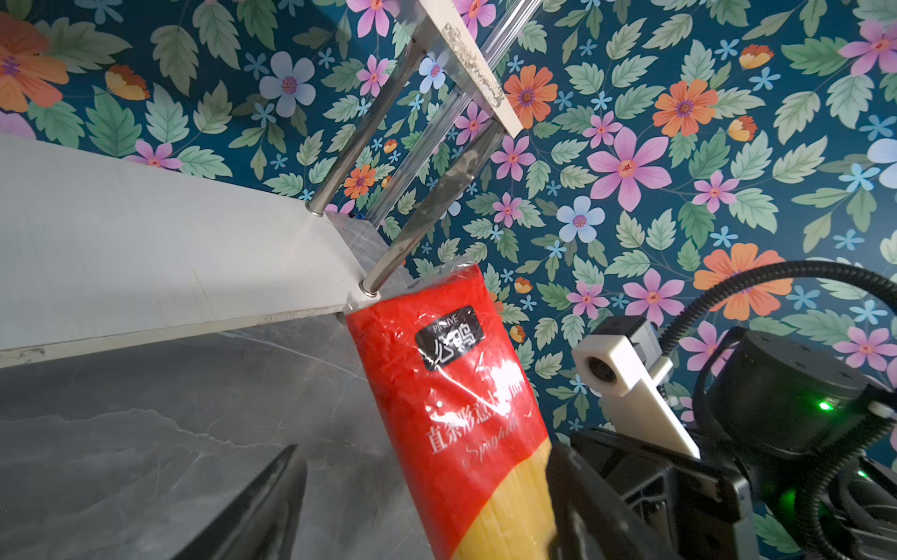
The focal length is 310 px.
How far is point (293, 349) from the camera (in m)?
0.38
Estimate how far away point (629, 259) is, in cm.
60.1
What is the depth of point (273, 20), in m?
0.41
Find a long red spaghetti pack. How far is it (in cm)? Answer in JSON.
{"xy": [450, 386], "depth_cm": 15.8}
